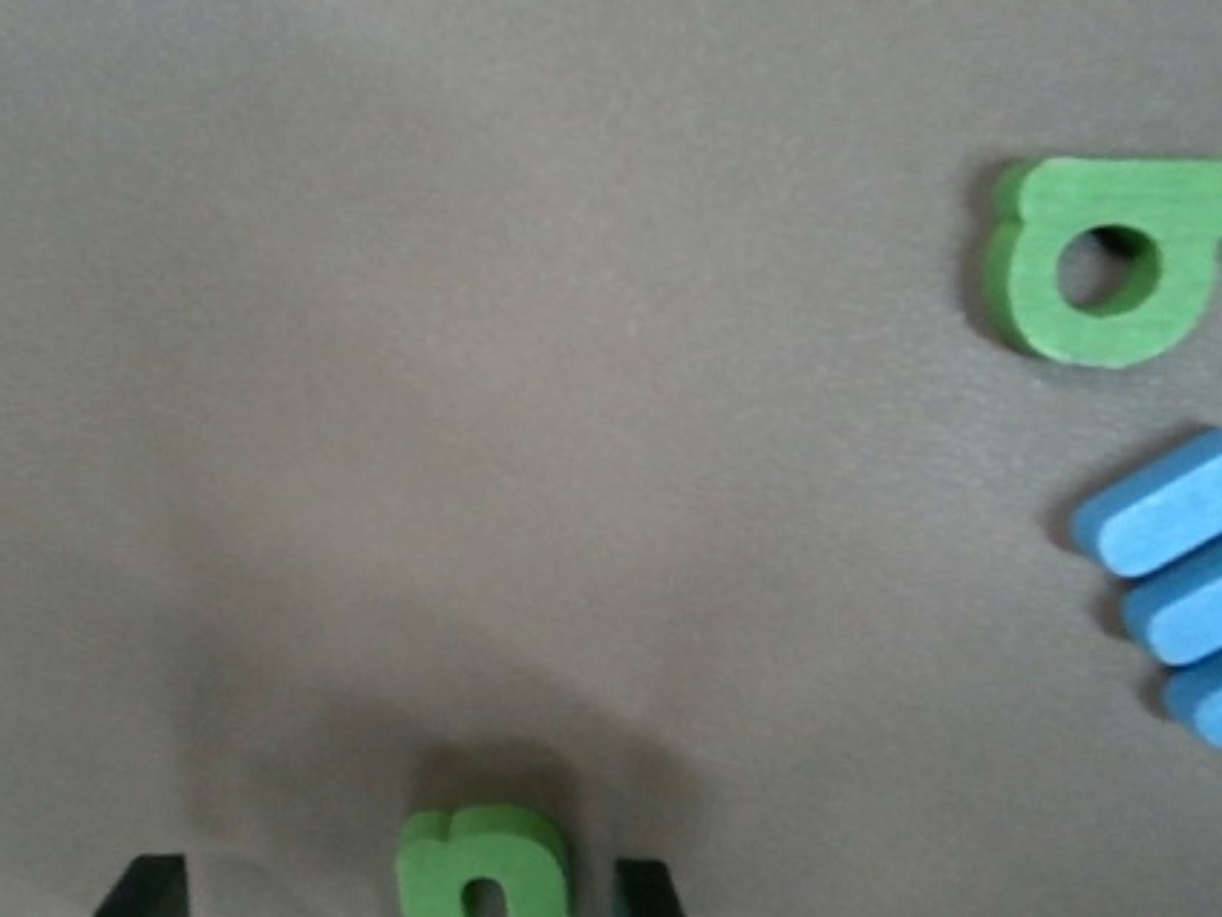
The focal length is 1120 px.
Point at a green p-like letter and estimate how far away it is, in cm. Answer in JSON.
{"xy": [1171, 211], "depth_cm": 12.7}
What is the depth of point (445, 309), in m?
0.141
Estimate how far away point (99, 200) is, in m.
0.139
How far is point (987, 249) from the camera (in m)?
0.135
